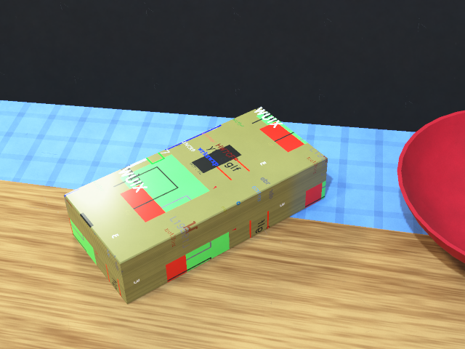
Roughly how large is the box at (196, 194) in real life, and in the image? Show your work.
True span ≈ 18.8 cm
Opposite edges: (88, 253), (301, 138)
Span in the image = √((301 − 88)² + (253 − 138)²) = 242 px
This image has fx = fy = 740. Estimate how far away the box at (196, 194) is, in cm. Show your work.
Depth = focal length × true span / span in the image = 740 × 18.8 / 242 = 57.5 cm
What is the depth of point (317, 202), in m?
0.595
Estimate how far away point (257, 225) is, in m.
0.563
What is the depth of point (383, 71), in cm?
83.0
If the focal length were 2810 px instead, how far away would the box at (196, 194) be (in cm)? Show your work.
Depth = focal length × true span / span in the image = 2810 × 18.8 / 242 = 218.3 cm
